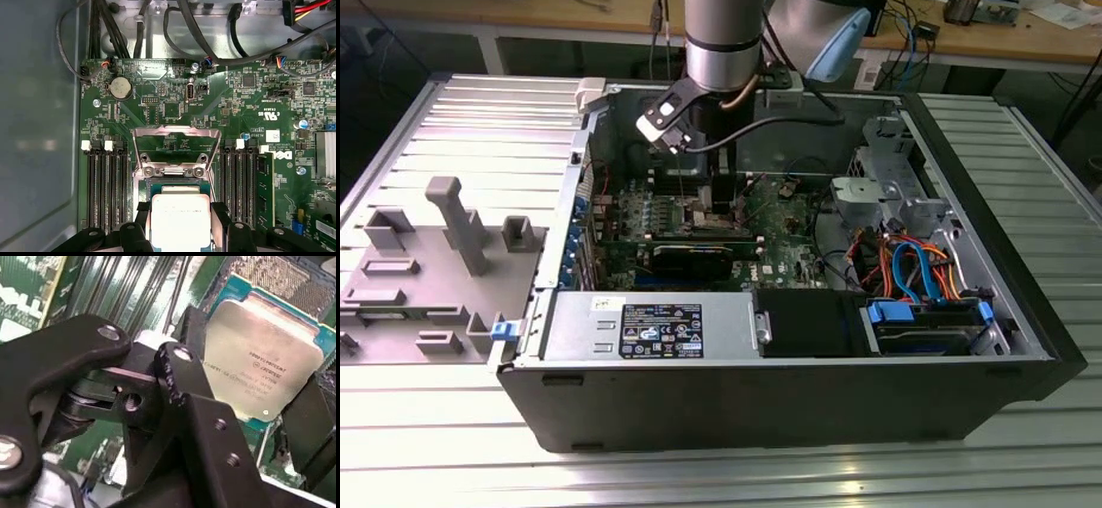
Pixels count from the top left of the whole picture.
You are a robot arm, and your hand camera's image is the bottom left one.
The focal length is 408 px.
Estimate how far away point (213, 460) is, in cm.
7.5
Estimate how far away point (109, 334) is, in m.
0.103
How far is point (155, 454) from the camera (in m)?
0.094
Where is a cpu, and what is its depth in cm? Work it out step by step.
Location: (260, 367)
Edge pixels: (207, 326), (305, 385)
Size in pixels = sqrt((305 - 207)^2 + (385 - 326)^2) = 114 px
True size: about 4.2 cm
Depth = focal length * true size / size in pixels = 408 * 4.2 / 114 = 15.0 cm
